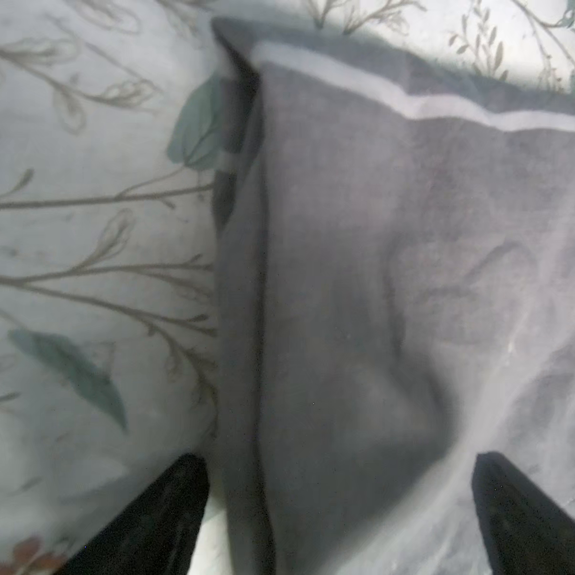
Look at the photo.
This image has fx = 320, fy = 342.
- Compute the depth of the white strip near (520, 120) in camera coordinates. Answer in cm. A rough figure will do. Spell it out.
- thirteen centimetres
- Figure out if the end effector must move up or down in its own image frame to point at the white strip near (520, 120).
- up
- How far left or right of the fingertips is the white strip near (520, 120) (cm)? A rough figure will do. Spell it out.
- right eight centimetres
